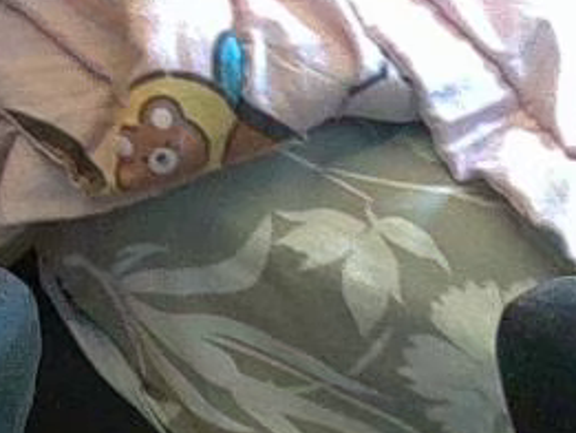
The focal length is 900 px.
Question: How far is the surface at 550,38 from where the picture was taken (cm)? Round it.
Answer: 46 cm

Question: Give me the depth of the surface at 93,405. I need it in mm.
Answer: 583 mm

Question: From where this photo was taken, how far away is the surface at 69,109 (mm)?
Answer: 427 mm

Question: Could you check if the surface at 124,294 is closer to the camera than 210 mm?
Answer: no

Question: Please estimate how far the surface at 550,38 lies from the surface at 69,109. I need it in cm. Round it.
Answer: 25 cm

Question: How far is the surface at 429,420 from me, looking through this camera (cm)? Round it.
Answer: 44 cm

